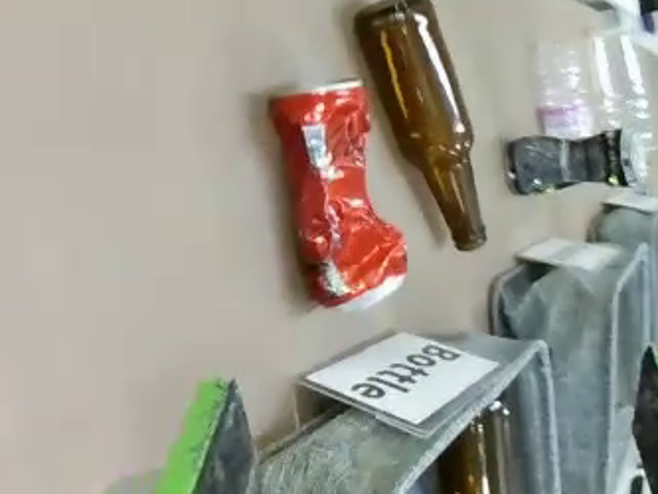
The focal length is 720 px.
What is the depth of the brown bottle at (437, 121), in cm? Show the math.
Actual size ≈ 5.0 cm
Opposite edges: (396, 135), (465, 112)
Size in pixels = sqrt((465 - 396)^2 + (135 - 112)^2) = 73 px
Depth = focal length * actual size / size in pixels = 720 * 5.0 / 73 = 49.3 cm
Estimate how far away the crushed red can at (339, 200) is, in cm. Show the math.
Actual size ≈ 11.9 cm
Opposite edges: (310, 88), (366, 305)
Size in pixels = sqrt((366 - 310)^2 + (305 - 88)^2) = 224 px
Depth = focal length * actual size / size in pixels = 720 * 11.9 / 224 = 38.2 cm
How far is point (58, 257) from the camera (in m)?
0.274
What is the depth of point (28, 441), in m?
0.248
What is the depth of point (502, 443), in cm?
48.5
